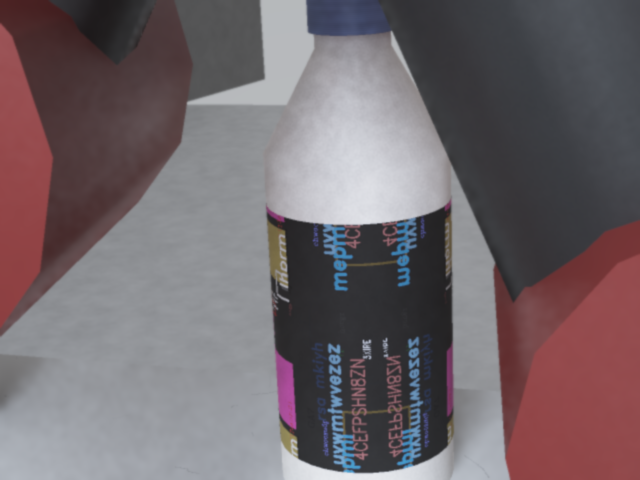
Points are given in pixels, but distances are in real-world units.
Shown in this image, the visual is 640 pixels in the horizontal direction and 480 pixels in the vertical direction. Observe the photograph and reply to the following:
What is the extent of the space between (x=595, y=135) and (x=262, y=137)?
4.071 metres

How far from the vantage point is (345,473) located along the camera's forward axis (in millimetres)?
388

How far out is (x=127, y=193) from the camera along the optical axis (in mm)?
265

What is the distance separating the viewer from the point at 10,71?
19.7 cm

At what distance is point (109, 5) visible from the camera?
23.0 cm

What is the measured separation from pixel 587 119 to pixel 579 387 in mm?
49

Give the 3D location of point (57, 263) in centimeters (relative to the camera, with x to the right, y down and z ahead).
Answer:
(-5.4, 0.5, 22.7)

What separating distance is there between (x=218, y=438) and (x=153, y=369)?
8.0 cm

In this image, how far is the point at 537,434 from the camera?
20.8 centimetres

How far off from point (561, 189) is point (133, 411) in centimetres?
30.3

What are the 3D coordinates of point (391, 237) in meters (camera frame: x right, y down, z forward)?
(0.023, -0.001, 0.362)

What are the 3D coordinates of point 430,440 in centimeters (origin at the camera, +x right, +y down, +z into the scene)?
(3.9, 7.1, 39.2)

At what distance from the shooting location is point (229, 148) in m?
4.095

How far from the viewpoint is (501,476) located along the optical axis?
41.0cm

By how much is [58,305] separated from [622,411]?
8.143 ft

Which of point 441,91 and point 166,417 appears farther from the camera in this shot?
point 166,417

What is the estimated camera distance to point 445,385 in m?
0.394

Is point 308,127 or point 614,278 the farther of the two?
point 308,127

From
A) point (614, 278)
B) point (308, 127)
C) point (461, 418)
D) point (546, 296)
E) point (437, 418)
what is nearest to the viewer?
point (614, 278)

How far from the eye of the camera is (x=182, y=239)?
3.043 metres

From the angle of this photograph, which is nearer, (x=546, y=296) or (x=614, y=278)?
(x=614, y=278)

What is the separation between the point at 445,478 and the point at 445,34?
0.230m

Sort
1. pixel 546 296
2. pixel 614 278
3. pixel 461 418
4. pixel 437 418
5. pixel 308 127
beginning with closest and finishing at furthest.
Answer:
pixel 614 278 → pixel 546 296 → pixel 308 127 → pixel 437 418 → pixel 461 418
